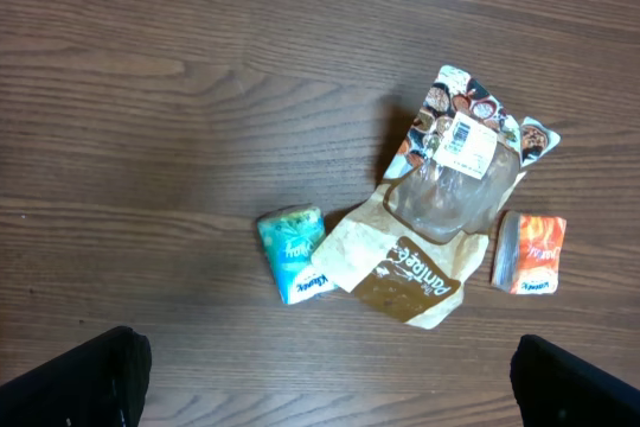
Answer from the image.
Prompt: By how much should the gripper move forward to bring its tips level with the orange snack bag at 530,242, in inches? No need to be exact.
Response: About 9 inches, forward only.

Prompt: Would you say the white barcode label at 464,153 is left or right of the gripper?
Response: Looks like right.

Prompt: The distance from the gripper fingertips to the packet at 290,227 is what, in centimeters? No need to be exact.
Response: roughly 22 centimeters

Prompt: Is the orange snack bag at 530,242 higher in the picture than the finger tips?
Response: Yes.

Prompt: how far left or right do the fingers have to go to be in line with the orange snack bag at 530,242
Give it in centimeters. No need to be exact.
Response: 18 centimeters to the right, roughly.

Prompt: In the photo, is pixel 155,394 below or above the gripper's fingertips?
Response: In the photo, pixel 155,394 is below the gripper's fingertips.

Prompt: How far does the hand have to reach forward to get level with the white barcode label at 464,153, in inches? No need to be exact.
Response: The white barcode label at 464,153: 9 inches.

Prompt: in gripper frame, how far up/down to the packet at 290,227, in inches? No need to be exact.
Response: Move 3 inches down.

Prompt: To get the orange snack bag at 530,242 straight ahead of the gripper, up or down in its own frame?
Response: It's down in the gripper's frame.

